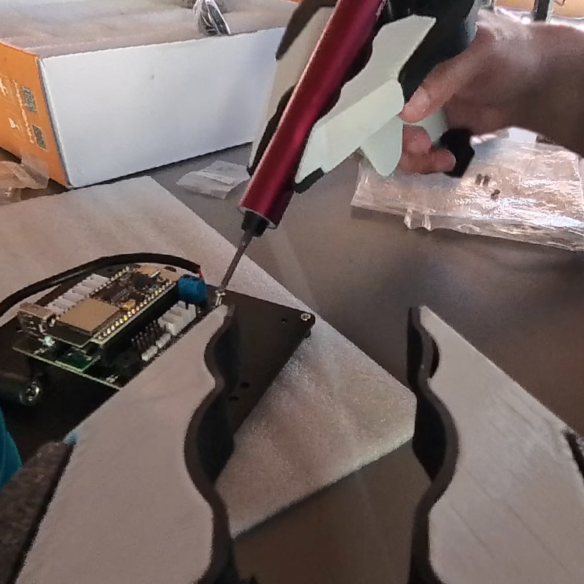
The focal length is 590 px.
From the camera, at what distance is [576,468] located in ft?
0.268

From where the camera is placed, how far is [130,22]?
63.2cm

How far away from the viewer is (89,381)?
0.256 meters

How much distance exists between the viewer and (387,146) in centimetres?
31.3

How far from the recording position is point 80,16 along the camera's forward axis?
0.636 meters

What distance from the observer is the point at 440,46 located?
28.2cm

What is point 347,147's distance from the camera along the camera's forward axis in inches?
11.03
